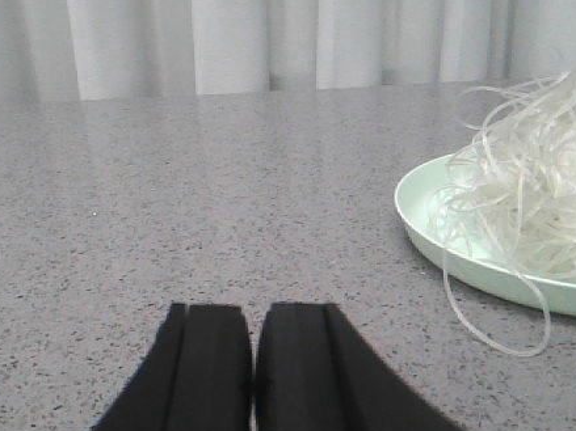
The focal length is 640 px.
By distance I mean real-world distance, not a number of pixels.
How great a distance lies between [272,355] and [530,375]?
189 mm

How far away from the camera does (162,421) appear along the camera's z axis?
0.080 metres

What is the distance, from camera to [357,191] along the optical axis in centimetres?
43.8

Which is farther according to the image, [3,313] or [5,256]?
[5,256]

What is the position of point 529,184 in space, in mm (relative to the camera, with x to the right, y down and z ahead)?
(118, -16, 323)

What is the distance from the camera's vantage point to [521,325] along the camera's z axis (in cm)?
28.8

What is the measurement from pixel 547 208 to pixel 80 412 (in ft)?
0.739

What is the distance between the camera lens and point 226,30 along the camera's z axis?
0.704 metres

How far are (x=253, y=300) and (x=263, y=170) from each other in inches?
7.31

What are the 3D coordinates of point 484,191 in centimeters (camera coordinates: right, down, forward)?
(10.2, -1.2, 34.0)

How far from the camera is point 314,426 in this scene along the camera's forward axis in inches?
3.35

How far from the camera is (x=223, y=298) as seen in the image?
31.7 cm

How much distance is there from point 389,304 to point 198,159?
0.256 m

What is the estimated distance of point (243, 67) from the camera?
2.375 feet

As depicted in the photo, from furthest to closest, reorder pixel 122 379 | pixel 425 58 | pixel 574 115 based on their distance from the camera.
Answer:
pixel 425 58
pixel 574 115
pixel 122 379

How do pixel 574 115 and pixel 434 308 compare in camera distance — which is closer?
pixel 434 308

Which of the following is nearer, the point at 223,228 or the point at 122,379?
the point at 122,379

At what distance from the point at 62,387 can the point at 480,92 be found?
0.549 metres

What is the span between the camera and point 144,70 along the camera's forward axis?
0.743 meters

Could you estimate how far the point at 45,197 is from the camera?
45.3cm

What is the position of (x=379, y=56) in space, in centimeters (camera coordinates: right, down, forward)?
(10.3, -17.9, 72.8)

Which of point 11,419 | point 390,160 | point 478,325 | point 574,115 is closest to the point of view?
point 11,419

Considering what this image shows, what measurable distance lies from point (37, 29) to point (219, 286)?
1.750 feet
